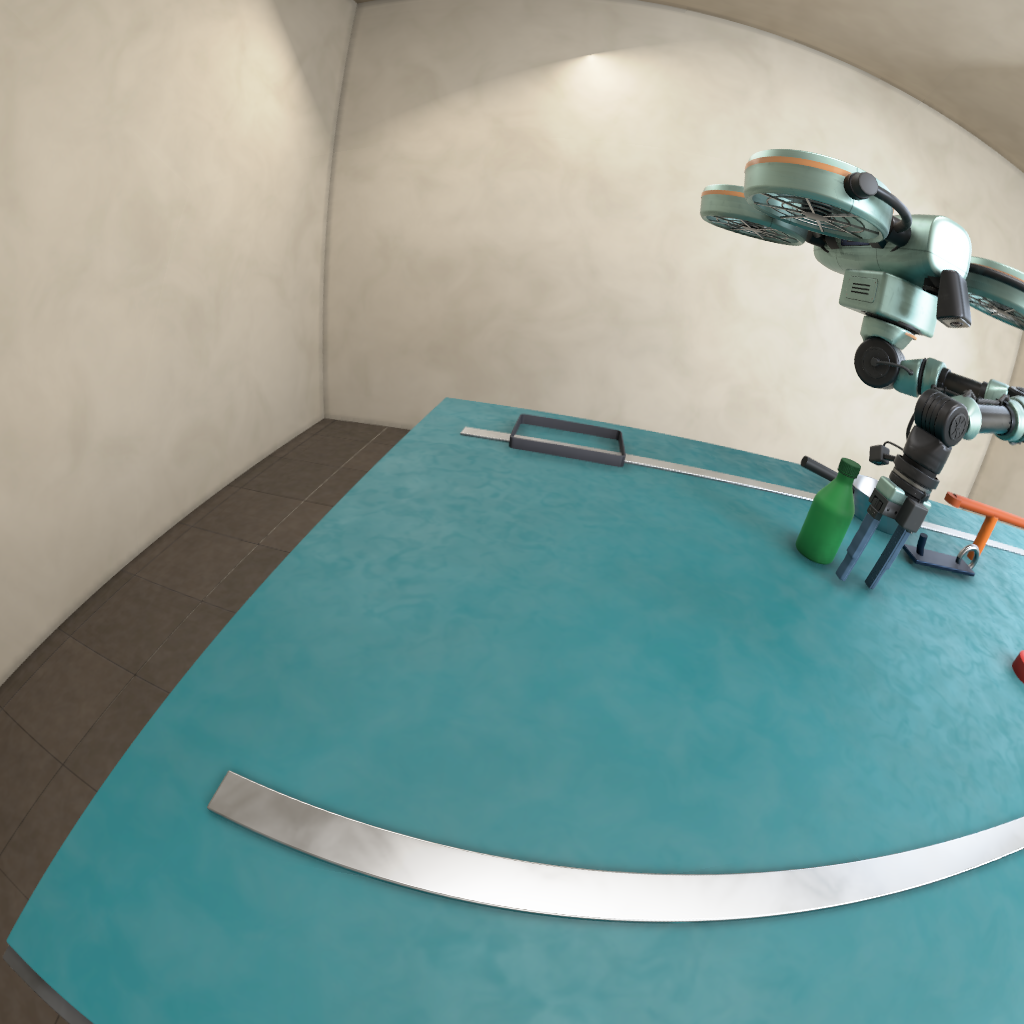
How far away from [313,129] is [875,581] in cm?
318.9

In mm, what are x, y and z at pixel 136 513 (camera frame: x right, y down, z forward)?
(-1574, 6, 1570)

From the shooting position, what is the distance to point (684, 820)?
10.57 inches

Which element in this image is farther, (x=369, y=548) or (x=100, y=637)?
(x=100, y=637)

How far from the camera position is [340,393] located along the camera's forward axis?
3.043 m

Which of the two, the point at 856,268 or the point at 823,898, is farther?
the point at 856,268

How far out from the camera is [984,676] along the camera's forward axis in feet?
1.243

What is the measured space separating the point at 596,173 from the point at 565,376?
4.068 feet

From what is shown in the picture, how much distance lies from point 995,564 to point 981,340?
2.939 meters

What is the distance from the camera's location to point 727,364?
2.563 metres

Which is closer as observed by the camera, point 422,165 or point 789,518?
point 789,518

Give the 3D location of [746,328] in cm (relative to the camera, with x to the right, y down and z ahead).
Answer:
(138.1, -108.1, 243.7)

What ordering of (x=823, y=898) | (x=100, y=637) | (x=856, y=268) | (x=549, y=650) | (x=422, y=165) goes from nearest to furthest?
(x=823, y=898), (x=549, y=650), (x=856, y=268), (x=100, y=637), (x=422, y=165)

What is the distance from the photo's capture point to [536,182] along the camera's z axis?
7.343 feet

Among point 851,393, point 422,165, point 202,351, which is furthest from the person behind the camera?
point 851,393

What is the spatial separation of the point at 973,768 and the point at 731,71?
3.204 metres

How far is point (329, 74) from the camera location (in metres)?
1.845

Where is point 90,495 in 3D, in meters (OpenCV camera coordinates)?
(-1.585, -0.062, 1.301)

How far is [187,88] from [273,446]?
2.029 m

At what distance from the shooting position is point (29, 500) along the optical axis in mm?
1010

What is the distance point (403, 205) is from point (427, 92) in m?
0.760

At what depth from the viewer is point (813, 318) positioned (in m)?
2.313

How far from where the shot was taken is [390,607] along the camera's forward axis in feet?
1.421
